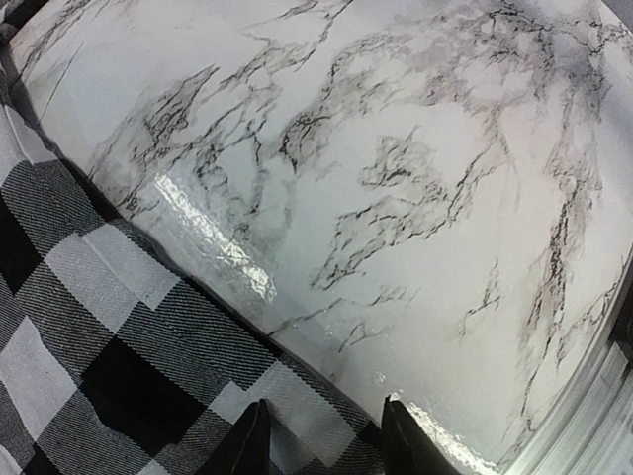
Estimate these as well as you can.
Work out how far point (53, 382) is from the camera's viewpoint. Round it.
Roughly 9 centimeters from the viewpoint.
how far away is point (373, 206) from the camera in this shot
Round it.
It's about 12 centimeters away.
How far is point (151, 296) to point (373, 206)? Round it.
My estimate is 8 centimeters.
depth from camera for point (294, 375)
Round it.
9 centimeters or so.
What's the straight distance from point (587, 123) over to point (294, 375)? Round it.
That's roughly 19 centimeters.
I want to know how far point (587, 123) is from the camera. Round it.
Around 14 centimeters.
What's the range from the camera to point (308, 168)? Round it.
It's roughly 12 centimeters from the lens.
Point (134, 86) nearer to the lens than point (151, 296)?
nope
